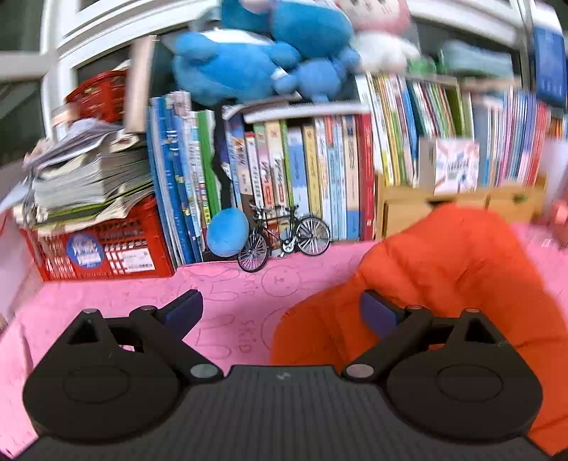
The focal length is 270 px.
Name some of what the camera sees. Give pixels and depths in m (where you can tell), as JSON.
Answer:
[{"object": "pink cloth", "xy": [106, 312]}, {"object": "books", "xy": [301, 181], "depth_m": 0.457}]

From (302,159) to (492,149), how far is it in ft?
1.295

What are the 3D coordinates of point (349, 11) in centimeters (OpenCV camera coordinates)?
(12.8, -42.1, 37.0)

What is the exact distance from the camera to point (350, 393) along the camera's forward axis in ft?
0.168

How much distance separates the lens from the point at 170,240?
41.4 centimetres

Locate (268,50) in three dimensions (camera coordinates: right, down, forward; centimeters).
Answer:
(-2.3, -27.8, 34.4)

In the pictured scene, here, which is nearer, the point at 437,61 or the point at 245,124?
the point at 245,124

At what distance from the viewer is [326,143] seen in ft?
1.356

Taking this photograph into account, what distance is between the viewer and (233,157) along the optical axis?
40.1cm

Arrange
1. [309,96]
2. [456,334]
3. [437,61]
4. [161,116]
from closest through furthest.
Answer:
1. [456,334]
2. [161,116]
3. [309,96]
4. [437,61]

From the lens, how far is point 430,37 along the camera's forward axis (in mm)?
449

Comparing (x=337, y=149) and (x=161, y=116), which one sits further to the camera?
(x=337, y=149)

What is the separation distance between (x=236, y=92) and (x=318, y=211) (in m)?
0.247

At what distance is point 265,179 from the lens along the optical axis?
0.431 meters

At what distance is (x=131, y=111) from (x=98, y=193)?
0.429 feet

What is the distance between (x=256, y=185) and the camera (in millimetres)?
424

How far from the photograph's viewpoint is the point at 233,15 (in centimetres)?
31.9

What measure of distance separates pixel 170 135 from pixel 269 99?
15.9 cm
